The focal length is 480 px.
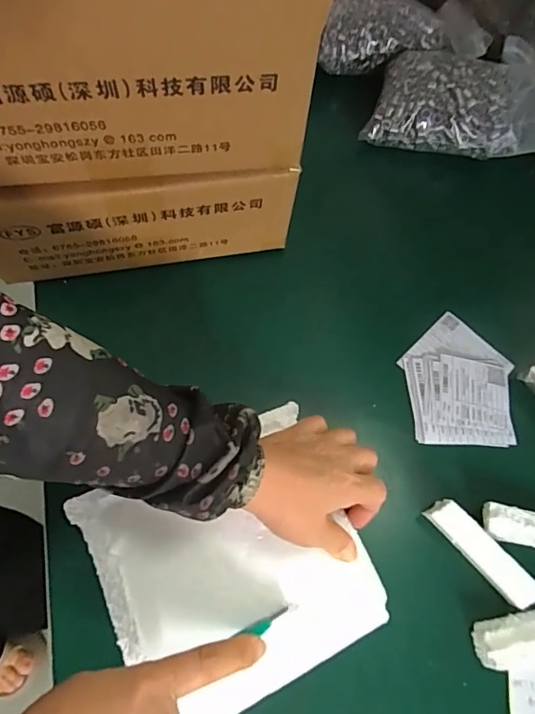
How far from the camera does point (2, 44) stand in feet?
0.80

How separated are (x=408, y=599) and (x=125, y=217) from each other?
368mm

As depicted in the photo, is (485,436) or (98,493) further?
(485,436)

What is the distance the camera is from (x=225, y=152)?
0.33m

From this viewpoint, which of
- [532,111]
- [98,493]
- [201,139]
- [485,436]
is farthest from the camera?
[532,111]

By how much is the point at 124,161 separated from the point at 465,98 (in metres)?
0.39

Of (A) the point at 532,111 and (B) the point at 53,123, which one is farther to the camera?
(A) the point at 532,111

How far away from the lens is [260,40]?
0.26 m

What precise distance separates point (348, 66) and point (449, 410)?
0.42 meters

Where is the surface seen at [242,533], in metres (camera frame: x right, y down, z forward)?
(-0.018, 0.126, 0.349)

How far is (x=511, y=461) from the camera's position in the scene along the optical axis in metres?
0.43

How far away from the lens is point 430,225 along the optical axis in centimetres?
61.2

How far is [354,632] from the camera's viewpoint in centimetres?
33.3

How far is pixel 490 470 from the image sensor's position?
423mm

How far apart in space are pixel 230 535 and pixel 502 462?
248 millimetres

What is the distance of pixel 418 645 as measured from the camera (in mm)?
361

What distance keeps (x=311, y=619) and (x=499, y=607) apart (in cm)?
14.2

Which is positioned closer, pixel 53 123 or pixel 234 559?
pixel 53 123

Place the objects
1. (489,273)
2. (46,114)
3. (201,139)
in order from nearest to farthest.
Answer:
(46,114), (201,139), (489,273)

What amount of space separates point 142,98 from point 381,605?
1.205 feet

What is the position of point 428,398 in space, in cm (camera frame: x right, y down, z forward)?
(14.1, 3.5, 42.6)

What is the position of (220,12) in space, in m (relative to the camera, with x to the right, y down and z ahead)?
(-0.024, -0.180, 0.242)

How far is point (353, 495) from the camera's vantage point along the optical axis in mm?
335
